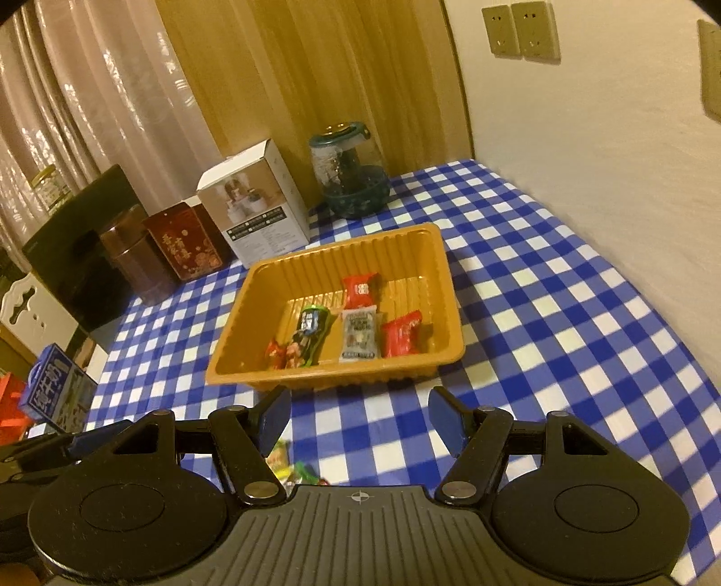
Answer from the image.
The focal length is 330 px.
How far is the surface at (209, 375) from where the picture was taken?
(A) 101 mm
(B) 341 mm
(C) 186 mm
B
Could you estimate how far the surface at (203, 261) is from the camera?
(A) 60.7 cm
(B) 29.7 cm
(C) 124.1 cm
A
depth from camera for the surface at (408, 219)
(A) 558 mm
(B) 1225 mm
A
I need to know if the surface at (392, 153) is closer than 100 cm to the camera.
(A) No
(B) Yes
B
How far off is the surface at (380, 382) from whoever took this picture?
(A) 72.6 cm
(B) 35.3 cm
B
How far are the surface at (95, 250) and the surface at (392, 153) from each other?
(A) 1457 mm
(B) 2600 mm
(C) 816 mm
C
